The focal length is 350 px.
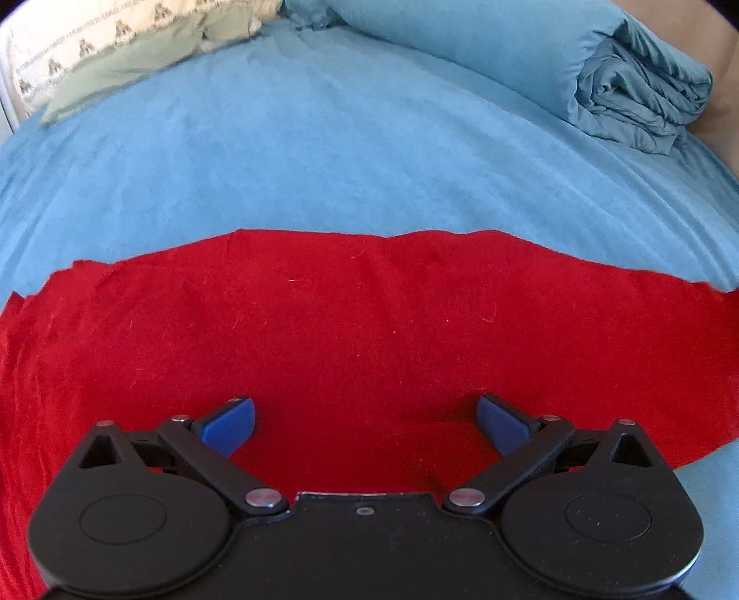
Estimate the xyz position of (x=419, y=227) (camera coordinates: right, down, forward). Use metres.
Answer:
(0.031, -0.057, 0.203)

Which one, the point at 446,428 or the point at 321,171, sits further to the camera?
the point at 321,171

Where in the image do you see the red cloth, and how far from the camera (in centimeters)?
(350, 333), 14.9 centimeters

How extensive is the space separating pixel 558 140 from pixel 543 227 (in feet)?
0.528

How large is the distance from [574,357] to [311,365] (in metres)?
0.122

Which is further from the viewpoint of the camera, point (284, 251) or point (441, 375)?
point (284, 251)

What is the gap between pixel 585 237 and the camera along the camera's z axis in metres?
0.205

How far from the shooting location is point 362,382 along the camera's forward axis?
0.139 meters

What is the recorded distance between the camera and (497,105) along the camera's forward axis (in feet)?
1.021

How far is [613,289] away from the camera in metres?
0.162

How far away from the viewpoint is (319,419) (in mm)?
132

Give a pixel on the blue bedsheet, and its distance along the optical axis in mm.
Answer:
[323,153], 255 mm

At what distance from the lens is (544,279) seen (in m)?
0.163

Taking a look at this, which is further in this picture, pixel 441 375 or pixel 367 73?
pixel 367 73

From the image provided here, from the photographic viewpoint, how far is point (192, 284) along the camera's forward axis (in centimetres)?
16.5

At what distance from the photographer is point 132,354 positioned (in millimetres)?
143

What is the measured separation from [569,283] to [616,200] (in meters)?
0.161

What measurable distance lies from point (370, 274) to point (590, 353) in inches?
4.57

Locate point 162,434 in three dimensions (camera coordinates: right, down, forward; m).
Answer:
(-0.058, 0.032, 0.081)
